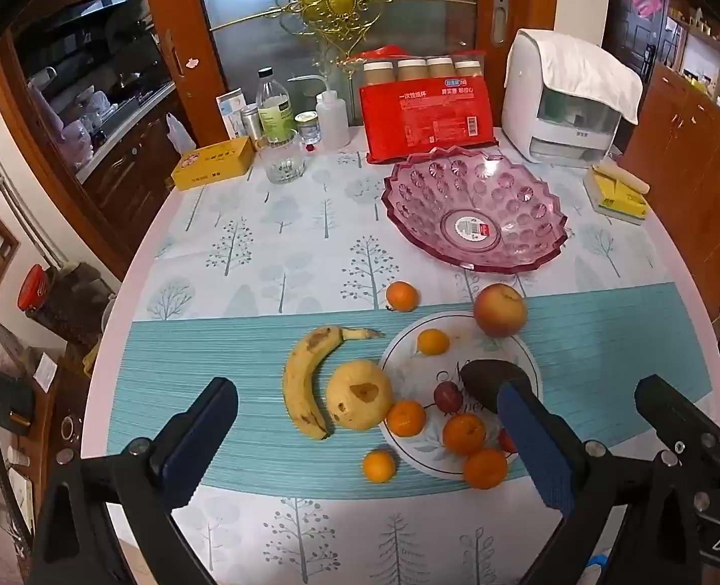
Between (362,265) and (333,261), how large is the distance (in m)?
0.043

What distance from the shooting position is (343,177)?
1.851ft

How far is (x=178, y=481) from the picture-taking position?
6.1 cm

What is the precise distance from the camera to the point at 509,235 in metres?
0.446

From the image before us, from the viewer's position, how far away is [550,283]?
0.397 meters

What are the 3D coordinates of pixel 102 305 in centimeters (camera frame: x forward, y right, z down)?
(115.5, -129.6, 6.2)

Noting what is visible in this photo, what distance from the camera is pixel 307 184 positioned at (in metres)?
0.560

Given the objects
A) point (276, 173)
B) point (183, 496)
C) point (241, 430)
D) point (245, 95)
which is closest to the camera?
point (183, 496)

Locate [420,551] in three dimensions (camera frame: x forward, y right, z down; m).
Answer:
(0.234, 0.062, 0.269)

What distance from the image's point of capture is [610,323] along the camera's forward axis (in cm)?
34.9

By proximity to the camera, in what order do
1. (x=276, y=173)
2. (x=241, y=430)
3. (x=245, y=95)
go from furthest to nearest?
(x=245, y=95) → (x=276, y=173) → (x=241, y=430)

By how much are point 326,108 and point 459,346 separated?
518 millimetres

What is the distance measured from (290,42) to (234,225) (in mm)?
457

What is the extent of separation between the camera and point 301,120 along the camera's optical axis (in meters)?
0.609

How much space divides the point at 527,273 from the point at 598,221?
0.245 meters

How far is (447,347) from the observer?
348 millimetres

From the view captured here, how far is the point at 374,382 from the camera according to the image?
0.965ft

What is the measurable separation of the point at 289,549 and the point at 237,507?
77 mm

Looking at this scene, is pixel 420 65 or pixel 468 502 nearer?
pixel 468 502

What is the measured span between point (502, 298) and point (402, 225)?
0.153m

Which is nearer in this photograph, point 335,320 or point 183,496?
point 183,496

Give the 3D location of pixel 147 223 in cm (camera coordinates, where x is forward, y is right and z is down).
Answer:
(133.5, -112.6, -36.6)
